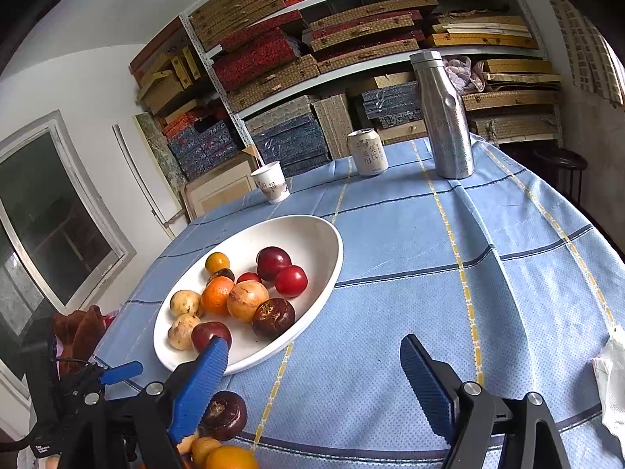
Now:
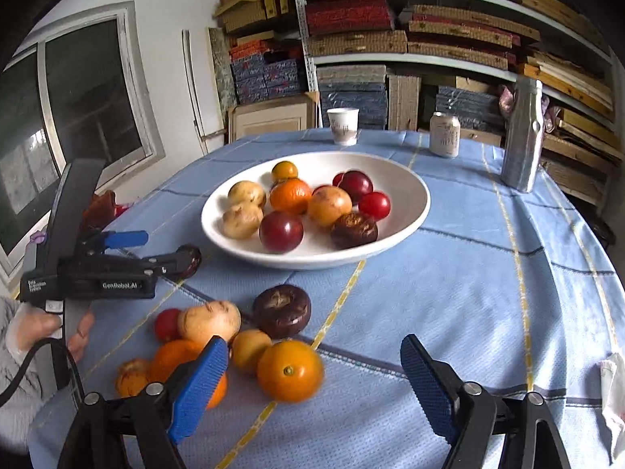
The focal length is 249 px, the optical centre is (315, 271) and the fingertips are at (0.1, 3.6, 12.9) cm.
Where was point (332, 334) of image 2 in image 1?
[269, 427]
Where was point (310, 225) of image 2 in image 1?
[236, 322]
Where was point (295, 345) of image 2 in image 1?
[225, 450]
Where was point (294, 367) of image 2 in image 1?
out of view
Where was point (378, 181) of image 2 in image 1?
[298, 245]
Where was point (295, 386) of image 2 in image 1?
out of view
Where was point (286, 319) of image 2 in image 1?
[223, 426]
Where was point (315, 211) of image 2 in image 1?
[232, 312]
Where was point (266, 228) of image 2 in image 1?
[196, 343]
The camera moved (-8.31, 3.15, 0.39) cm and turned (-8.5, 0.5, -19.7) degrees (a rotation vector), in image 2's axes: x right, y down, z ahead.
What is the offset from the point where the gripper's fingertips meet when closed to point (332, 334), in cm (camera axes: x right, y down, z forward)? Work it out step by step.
Match in image 1: (269, 427)
Lens distortion: too large to triangulate
Estimated depth ≈ 17.1 cm
Right of the camera ≈ 1.2 cm
Down from the camera ≈ 4.5 cm
From the fingertips = (right, down, depth) - fingertips = (1.2, 4.5, 17.1) - (0.1, 3.6, 12.9) = (1.1, 0.9, 4.2) cm
If I closed now, would that point be between the fingertips? no
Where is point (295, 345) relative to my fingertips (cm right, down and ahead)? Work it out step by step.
Match in image 1: (225, 450)
Lens distortion: too large to triangulate
Estimated depth ≈ 13.0 cm
Right of the camera = (x - centre x) * depth / focal length = (295 - 315) * 13.0 / 249 = -1.0 cm
Down from the camera = (y - centre y) * depth / focal length = (345 - 271) * 13.0 / 249 = 3.9 cm
From the fingertips = (right, down, depth) - fingertips = (-1.0, 3.9, 13.0) - (0.1, 3.6, 12.9) = (-1.1, 0.3, 0.1) cm
If I closed now, would that point be between the fingertips? yes
